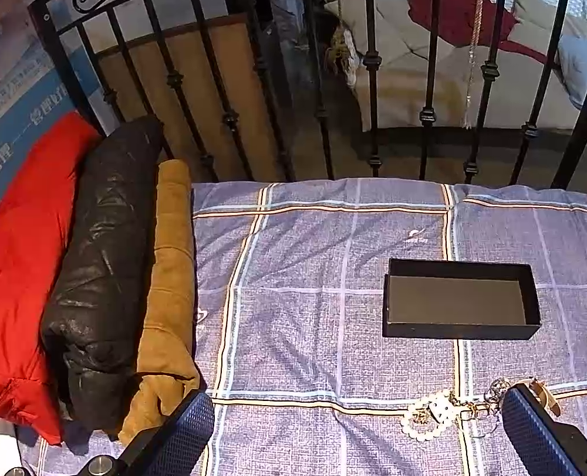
| the point at (555,231) observed depth | 0.477 metres |
| the point at (551,441) distance to camera | 0.061 metres |
| the point at (356,132) distance to camera | 1.527 metres |
| the point at (165,342)-the point at (321,209) closer to camera | the point at (165,342) |
| farther from lens, the point at (475,411) or the point at (584,450) | the point at (475,411) |
| estimated 3D distance, the point at (555,231) to the point at (475,411) | 0.335 metres |
